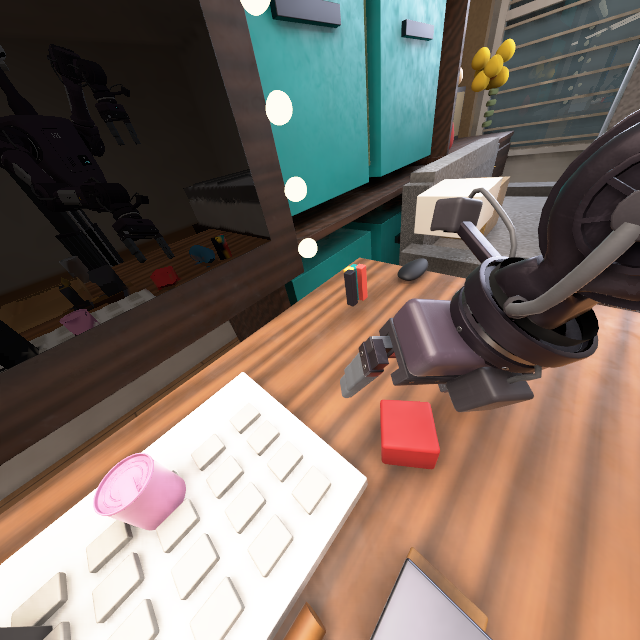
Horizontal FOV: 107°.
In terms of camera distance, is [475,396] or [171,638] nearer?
[475,396]

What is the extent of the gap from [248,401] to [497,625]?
33.0cm

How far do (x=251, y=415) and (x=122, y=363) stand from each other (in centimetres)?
31.0

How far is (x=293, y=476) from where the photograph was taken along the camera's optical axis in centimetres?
27.2

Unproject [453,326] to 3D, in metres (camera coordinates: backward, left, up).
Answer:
(-0.147, -0.084, -0.004)

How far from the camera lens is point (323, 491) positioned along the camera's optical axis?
248 millimetres

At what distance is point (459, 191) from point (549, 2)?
2.321m

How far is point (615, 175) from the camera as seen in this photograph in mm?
74

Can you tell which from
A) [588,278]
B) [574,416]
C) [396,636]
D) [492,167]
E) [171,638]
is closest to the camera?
[588,278]

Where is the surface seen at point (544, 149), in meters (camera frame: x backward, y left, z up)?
(-1.976, -1.898, 1.441)

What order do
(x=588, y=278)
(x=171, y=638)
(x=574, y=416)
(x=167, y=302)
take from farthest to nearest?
1. (x=167, y=302)
2. (x=574, y=416)
3. (x=171, y=638)
4. (x=588, y=278)

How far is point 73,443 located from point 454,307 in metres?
1.918

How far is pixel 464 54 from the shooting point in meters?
1.946

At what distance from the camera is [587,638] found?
17.5 cm

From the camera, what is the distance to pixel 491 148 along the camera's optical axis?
4.761ft

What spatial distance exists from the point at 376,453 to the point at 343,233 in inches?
44.05

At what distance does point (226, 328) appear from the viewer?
171.3 centimetres

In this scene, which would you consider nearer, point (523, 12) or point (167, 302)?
point (167, 302)

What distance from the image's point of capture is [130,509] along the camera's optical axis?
8.69 inches

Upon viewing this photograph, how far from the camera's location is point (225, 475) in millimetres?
276

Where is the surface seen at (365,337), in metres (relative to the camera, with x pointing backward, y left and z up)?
(-0.461, -0.090, -0.034)

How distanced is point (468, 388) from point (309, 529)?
212mm

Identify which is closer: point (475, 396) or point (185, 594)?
point (475, 396)
